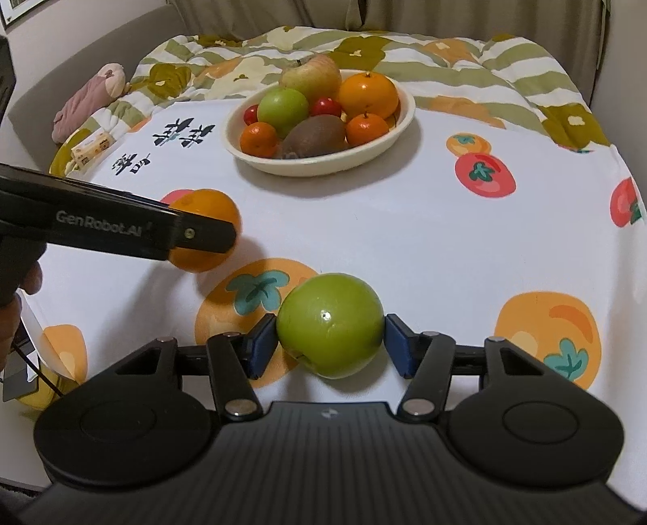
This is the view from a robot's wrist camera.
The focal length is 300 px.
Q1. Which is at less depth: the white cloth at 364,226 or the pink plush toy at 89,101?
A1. white cloth

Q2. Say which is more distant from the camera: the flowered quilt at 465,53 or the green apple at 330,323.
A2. flowered quilt

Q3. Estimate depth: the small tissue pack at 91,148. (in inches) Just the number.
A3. 29.1

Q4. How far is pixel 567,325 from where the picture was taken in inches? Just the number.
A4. 5.9

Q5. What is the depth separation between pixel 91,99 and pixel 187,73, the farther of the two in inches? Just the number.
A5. 8.0

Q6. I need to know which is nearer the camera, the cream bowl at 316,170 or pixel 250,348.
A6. pixel 250,348

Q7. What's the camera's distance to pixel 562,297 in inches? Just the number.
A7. 6.4

